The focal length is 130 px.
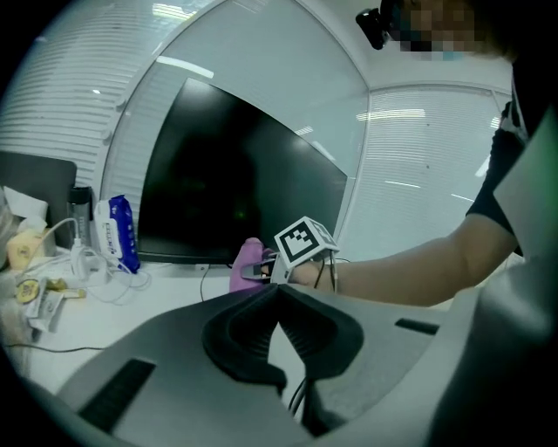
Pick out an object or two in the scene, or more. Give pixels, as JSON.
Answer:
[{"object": "blue packet", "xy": [118, 234]}]

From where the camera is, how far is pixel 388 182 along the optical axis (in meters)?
0.74

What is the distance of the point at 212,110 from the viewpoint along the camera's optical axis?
191 mm

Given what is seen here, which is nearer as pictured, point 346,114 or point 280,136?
point 280,136

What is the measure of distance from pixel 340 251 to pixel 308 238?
91.3 centimetres

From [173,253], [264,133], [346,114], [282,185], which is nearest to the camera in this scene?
[173,253]

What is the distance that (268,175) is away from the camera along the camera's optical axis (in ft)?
0.97

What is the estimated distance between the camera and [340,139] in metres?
0.68

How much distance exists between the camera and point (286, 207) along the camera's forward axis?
0.35 metres

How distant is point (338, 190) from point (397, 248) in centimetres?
63.6

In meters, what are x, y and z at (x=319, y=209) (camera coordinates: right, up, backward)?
(0.142, 0.046, -0.439)

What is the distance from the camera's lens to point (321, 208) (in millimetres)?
444

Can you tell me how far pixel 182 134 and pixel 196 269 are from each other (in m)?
0.36

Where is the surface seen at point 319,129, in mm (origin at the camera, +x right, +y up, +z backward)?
(208, 473, -567)

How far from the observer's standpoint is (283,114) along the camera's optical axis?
17.30 inches

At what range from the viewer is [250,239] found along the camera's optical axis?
0.31 metres

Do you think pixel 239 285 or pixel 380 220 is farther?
pixel 380 220

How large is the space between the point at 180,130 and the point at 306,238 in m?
0.29
